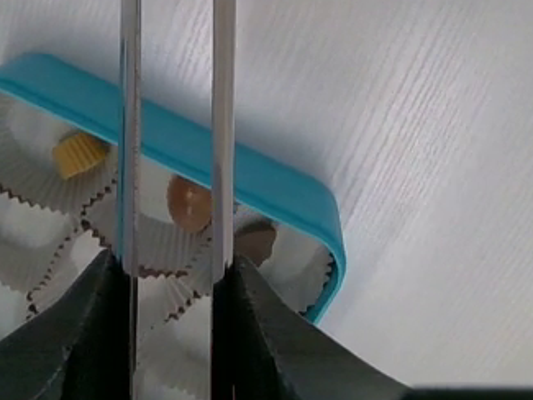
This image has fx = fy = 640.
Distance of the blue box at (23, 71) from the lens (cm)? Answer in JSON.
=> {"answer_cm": 26.8}
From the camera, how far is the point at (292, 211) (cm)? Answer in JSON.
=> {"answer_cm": 27.3}
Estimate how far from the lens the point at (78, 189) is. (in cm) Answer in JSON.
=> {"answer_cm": 30.8}
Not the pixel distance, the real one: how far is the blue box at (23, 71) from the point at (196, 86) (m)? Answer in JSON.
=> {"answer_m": 0.080}
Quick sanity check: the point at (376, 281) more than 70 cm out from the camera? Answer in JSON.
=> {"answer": false}
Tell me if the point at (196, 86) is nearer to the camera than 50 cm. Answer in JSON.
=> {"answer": true}
